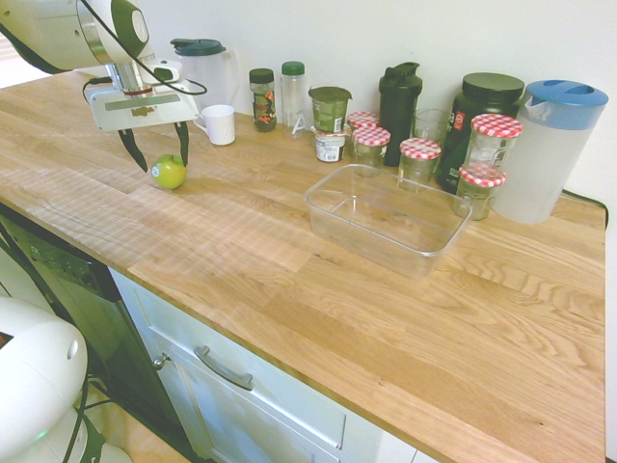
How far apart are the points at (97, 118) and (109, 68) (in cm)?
10.6
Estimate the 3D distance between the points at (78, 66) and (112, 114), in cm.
14.2
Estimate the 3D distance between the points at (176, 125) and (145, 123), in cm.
5.9
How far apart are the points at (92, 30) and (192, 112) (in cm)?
21.9
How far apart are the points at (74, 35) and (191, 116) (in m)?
0.23
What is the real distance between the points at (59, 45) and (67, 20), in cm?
3.7
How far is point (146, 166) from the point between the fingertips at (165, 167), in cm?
4.0
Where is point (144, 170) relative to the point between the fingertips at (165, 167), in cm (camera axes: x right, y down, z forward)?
-4.0, 0.8, -1.3
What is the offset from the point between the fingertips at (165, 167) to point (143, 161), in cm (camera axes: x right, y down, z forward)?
-4.0, -0.9, -1.8
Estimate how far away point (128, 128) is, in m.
0.75
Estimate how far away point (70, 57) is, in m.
0.57
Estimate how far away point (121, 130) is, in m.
0.75
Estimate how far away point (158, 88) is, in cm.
70.1
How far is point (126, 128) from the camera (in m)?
0.75
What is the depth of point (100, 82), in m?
0.70
